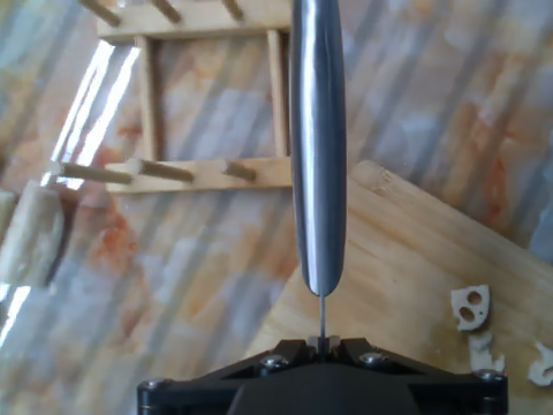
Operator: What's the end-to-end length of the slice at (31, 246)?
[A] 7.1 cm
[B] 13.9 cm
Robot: A
